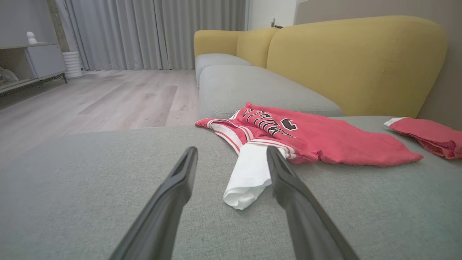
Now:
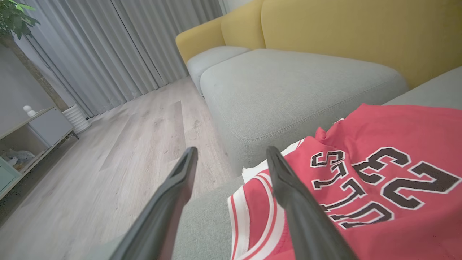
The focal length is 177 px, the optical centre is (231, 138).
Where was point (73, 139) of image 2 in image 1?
[61, 82]
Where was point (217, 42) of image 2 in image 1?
[230, 51]
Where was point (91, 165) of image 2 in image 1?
[70, 107]
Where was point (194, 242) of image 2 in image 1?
[151, 134]
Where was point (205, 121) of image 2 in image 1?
[192, 108]
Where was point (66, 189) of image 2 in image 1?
[39, 118]
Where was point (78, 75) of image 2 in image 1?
[91, 27]
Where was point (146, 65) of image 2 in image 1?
[159, 44]
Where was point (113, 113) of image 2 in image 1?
[109, 74]
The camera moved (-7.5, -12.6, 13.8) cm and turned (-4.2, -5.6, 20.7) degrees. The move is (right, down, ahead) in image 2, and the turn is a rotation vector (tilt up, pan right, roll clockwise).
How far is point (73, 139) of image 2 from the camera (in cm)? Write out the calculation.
Match in image 1: (61, 82)
Lens distortion: too large to triangulate
Estimated depth ≈ 227.7 cm
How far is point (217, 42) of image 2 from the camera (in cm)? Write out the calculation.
Match in image 1: (230, 51)
Lens distortion: small
Corrected for the turn = (230, 51) rotated by (4.2, 5.6, -20.7) degrees = (213, 38)
Parallax in x = 213 - 217 = -4 px, too small to triangulate
Estimated depth ≈ 232.3 cm
